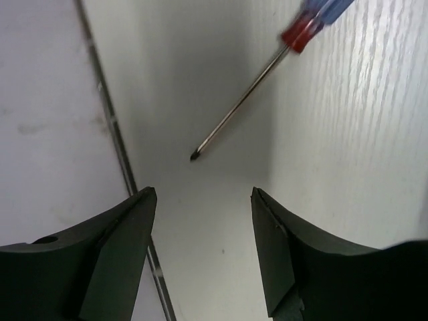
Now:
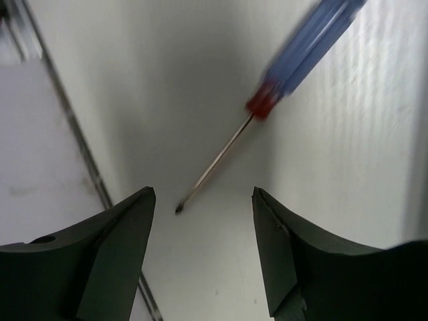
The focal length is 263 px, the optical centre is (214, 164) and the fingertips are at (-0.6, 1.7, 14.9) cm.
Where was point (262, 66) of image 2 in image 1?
out of view
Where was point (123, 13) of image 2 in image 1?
out of view
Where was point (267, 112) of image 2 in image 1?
[303, 44]
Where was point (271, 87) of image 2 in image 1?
[310, 17]
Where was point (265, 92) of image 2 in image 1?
[303, 21]
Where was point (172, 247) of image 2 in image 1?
[183, 198]
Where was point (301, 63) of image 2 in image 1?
out of view
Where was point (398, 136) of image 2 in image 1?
out of view
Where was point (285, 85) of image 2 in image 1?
[323, 17]
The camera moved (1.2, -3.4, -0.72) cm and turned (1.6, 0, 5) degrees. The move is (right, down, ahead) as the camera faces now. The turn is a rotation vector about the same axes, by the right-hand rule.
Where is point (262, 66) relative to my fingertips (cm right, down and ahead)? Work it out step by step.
In image 1: out of view, so can't triangulate
Depth ≈ 14.2 cm
Right of the camera = (x − centre x) × depth / focal length = (262 − 214) × 14.2 / 263 = 2.6 cm
Down from the camera = (y − centre y) × depth / focal length = (66 − 164) × 14.2 / 263 = -5.3 cm
From the fingertips = (right, down, depth) − fingertips = (2.6, -5.3, 14.2) − (-0.6, 1.7, 14.9) = (3.2, -7.0, -0.7) cm
Would closing now pinch that exact spot? no
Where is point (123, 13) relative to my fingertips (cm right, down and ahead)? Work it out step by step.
In image 1: out of view, so can't triangulate
Depth ≈ 14.4 cm
Right of the camera = (x − centre x) × depth / focal length = (123 − 214) × 14.4 / 263 = -5.0 cm
Down from the camera = (y − centre y) × depth / focal length = (13 − 164) × 14.4 / 263 = -8.3 cm
From the fingertips = (right, down, depth) − fingertips = (-5.0, -8.3, 14.4) − (-0.6, 1.7, 14.9) = (-4.4, -10.0, -0.5) cm
Would closing now pinch that exact spot? no
